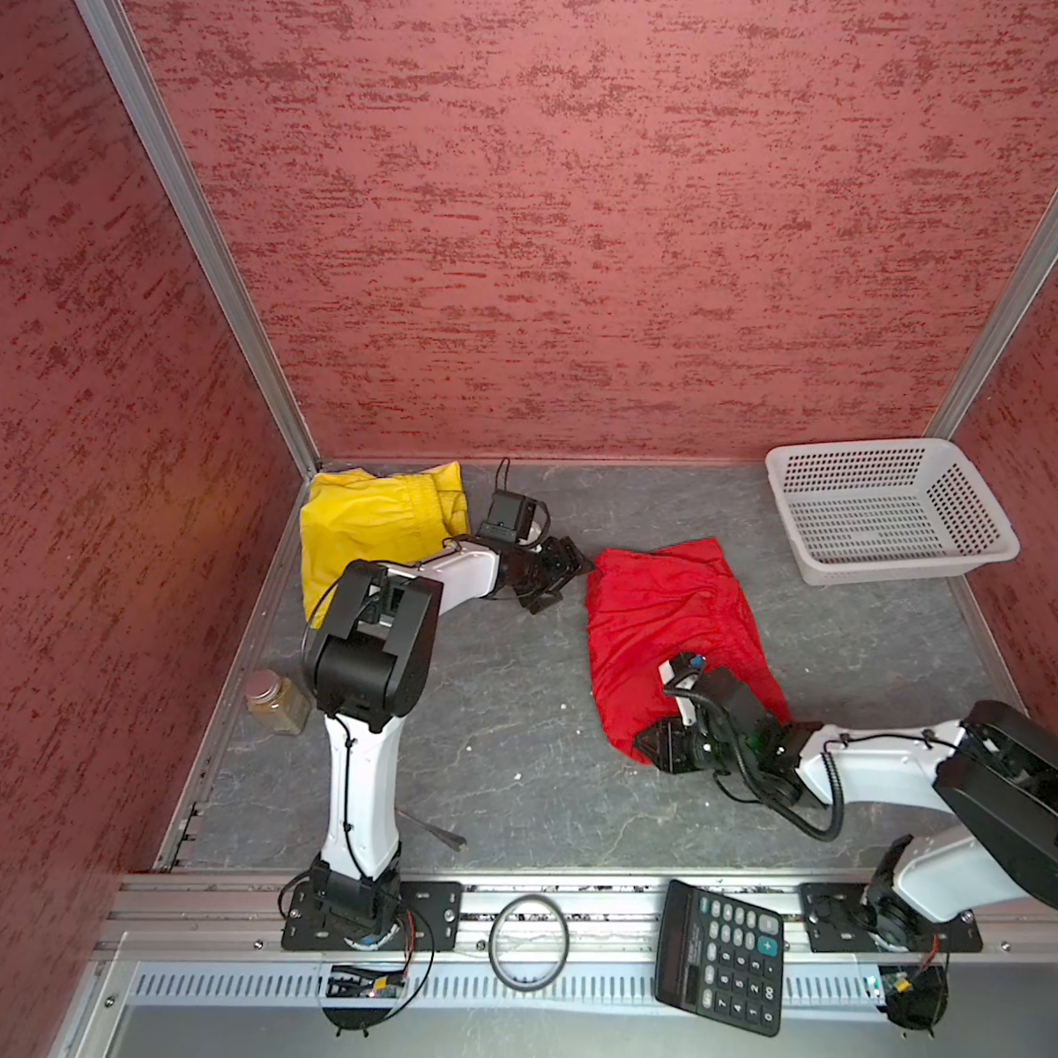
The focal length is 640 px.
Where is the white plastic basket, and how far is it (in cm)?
(853, 513), 115.9 cm
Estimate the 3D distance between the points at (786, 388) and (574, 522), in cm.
44.8
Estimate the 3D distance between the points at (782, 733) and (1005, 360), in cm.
76.1
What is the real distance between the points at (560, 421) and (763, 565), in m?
0.453
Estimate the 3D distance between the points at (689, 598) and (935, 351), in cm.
60.7
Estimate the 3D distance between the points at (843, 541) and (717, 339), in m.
0.416
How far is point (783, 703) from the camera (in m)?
0.930
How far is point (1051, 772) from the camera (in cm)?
48.7
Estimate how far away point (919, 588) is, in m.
1.076
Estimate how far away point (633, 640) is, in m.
0.938
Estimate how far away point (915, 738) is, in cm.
53.8
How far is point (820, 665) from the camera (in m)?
0.978
